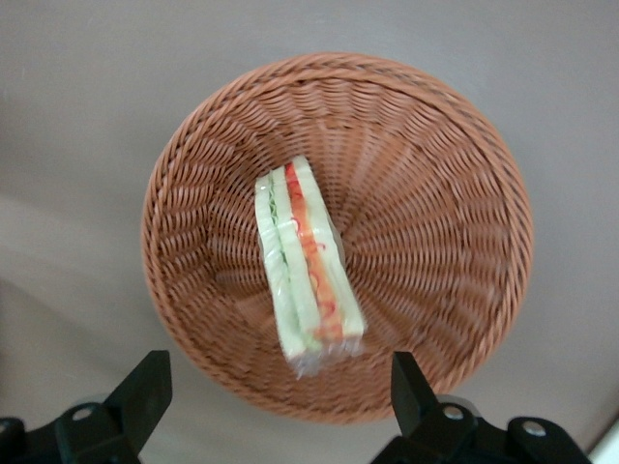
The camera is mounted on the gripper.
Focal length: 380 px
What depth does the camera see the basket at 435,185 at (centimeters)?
The camera is 30.2 centimeters from the basket at 435,185.

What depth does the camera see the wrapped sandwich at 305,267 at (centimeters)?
The camera is 23.5 centimeters from the wrapped sandwich at 305,267.

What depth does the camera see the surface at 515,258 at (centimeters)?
The camera is 26.7 centimeters from the surface at 515,258.

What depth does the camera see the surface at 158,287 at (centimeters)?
The camera is 29.7 centimeters from the surface at 158,287.

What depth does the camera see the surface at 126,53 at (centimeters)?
The camera is 30.2 centimeters from the surface at 126,53.

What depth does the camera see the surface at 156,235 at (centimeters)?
The camera is 28.6 centimeters from the surface at 156,235.

